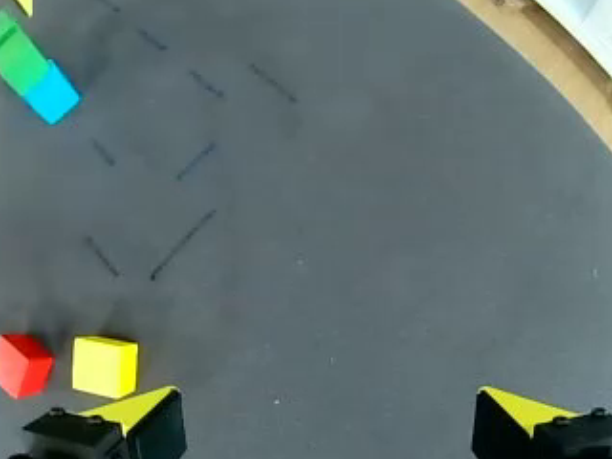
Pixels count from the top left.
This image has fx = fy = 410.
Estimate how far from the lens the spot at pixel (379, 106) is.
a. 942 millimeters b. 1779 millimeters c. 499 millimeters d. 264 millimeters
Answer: d
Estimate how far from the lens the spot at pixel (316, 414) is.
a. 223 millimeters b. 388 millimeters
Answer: a
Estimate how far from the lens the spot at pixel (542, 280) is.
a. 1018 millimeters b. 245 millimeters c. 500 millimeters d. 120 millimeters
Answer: b
